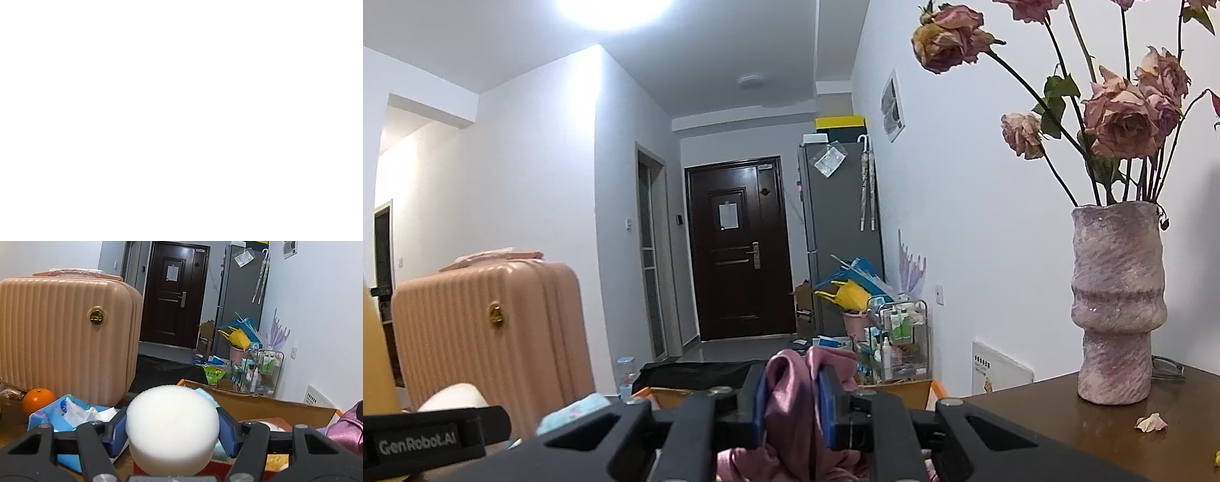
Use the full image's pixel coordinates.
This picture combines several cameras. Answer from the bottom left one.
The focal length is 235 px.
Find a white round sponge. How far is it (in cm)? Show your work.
Location: (172, 424)
Opposite edges: (126, 430), (219, 430)
Size in pixels = 219 − 126 = 93 px
Physical size ≈ 5.0 cm
Distance = focal length × physical size ÷ size in pixels = 235 × 5.0 ÷ 93 = 12.6 cm
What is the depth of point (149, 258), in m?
4.504
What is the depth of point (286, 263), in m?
2.022
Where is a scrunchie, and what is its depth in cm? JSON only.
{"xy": [351, 430], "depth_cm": 15.7}
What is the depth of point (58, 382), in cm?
39.1
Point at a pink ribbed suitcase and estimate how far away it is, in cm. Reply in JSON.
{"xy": [63, 334], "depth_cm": 36.9}
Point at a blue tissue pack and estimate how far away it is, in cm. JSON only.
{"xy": [72, 415], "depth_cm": 28.8}
